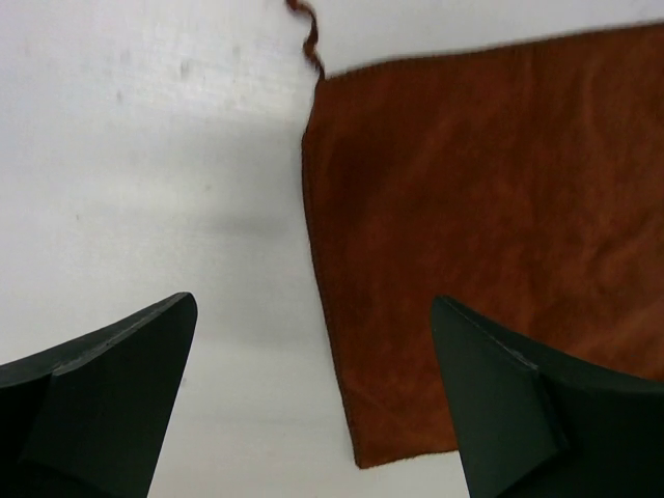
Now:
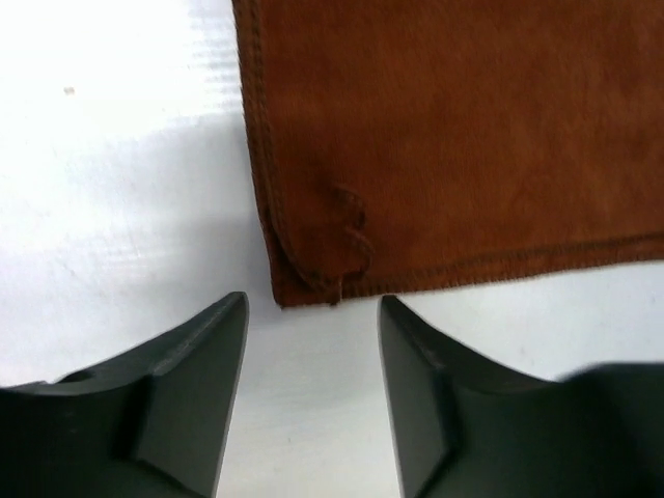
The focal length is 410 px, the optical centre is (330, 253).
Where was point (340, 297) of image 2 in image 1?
moved
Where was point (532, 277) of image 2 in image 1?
hidden
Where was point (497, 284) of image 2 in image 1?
hidden
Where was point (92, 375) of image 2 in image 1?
on the gripper
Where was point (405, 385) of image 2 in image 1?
on the gripper
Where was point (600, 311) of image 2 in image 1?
hidden
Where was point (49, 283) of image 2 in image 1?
hidden
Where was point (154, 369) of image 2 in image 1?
on the gripper
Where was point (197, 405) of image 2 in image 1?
on the gripper
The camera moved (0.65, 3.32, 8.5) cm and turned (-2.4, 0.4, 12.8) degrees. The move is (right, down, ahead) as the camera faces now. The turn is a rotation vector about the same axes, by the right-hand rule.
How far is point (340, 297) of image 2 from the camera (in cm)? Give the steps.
Match in image 1: it moved, so can't triangulate
Estimated depth ~ 18.5 cm
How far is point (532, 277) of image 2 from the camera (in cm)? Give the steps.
Match in image 1: hidden, so can't triangulate
Estimated depth ~ 21.4 cm
